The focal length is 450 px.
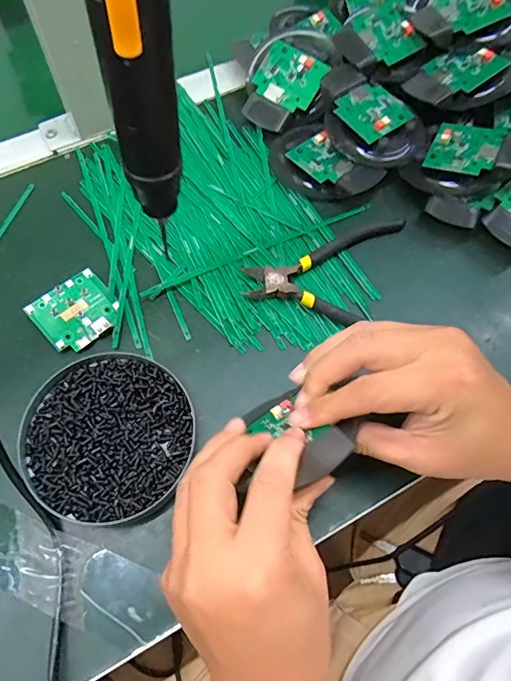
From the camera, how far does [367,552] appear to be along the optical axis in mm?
465

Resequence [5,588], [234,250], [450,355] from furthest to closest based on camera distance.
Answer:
[234,250] > [5,588] > [450,355]

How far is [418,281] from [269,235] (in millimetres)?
128

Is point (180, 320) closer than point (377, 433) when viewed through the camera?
No

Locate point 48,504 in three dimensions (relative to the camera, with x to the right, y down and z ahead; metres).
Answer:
(-0.129, 0.102, 0.273)

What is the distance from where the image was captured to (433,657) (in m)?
0.304

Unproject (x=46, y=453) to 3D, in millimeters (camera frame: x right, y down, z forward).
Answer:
(-136, 73, 287)

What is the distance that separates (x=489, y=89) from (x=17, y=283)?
1.464 ft

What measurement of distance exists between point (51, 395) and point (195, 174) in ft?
0.752

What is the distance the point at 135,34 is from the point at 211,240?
0.210m

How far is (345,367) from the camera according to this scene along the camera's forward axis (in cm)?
25.9

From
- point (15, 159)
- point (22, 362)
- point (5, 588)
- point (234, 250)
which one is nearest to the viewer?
point (5, 588)

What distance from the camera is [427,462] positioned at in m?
0.256

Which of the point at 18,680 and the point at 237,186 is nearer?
the point at 18,680

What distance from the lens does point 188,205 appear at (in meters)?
0.396

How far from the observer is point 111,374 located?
0.312 metres

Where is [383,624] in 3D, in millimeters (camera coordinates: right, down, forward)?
(111, 247, 386)

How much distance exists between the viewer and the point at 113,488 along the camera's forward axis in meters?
0.279

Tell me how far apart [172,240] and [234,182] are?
0.271 ft

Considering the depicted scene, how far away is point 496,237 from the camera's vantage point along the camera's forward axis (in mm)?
383

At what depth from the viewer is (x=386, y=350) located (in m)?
0.250

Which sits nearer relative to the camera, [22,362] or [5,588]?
[5,588]

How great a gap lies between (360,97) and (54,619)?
1.525ft
